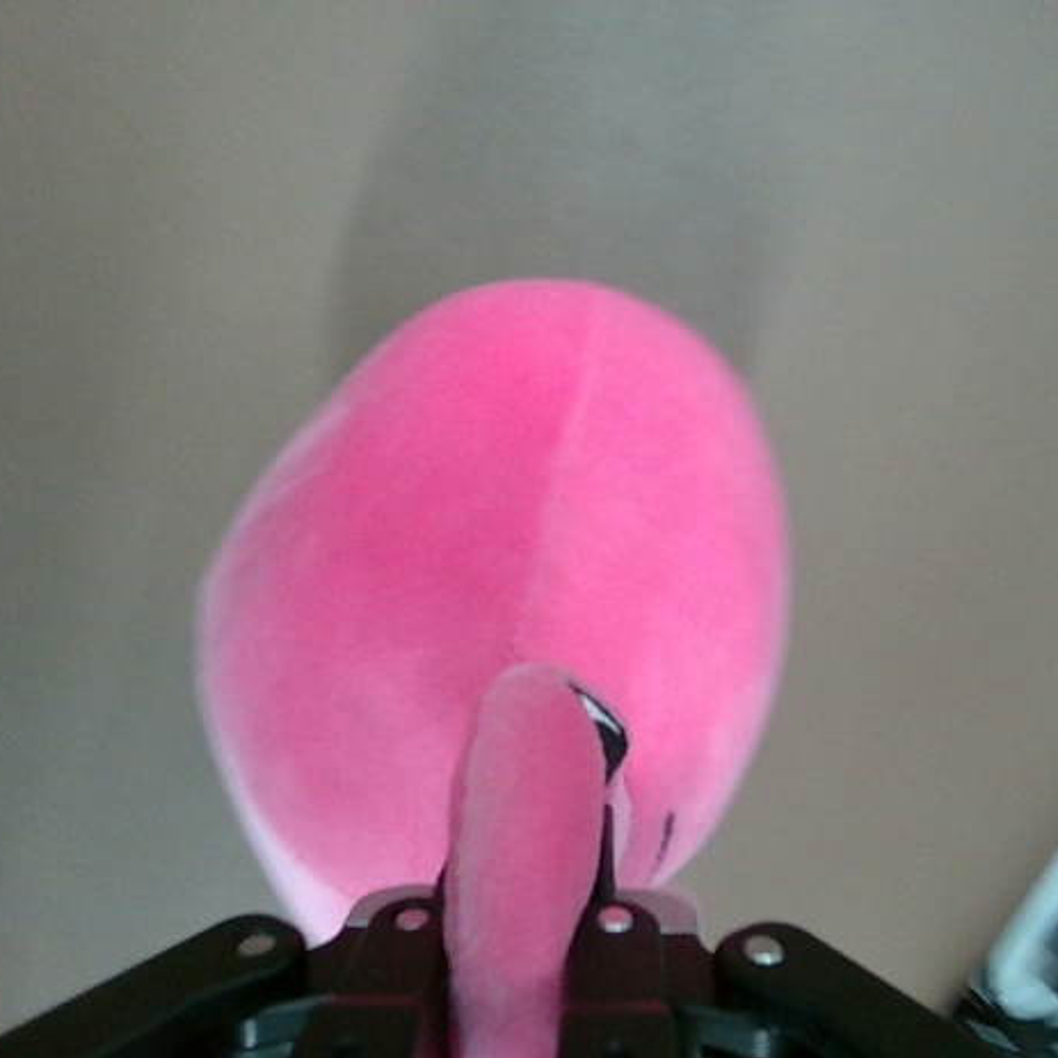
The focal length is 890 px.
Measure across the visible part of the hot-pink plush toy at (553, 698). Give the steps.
Actual span: about 12.1 cm
Opposite edges: (243, 506), (726, 806)
Apparent span = sqrt((726 - 243)^2 + (806 - 506)^2) = 569 px
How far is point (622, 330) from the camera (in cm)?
21.0
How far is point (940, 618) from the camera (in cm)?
40.0
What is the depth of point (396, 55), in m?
0.304
